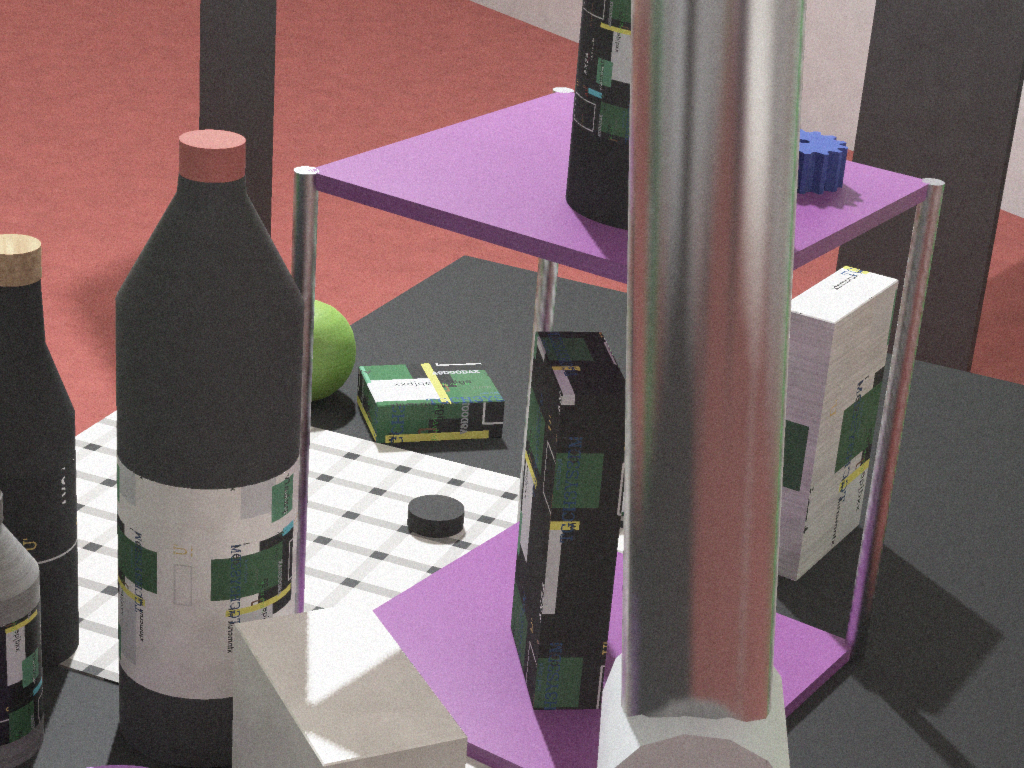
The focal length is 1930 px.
Say the depth of the cap seen at x=435, y=516. Measure in cm. Answer in JSON.
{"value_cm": 119.7}
is pixel x=765, y=211 more distant from the lens than the box seen at x=831, y=410
Answer in JSON.
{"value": false}
Which is at a greater distance from the camera, pixel x=260, y=206 or pixel x=630, y=750? Answer in JSON.
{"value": "pixel x=260, y=206"}
What is the distance between the camera and pixel x=357, y=634? Measure in cm. Answer in JSON.
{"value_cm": 89.9}
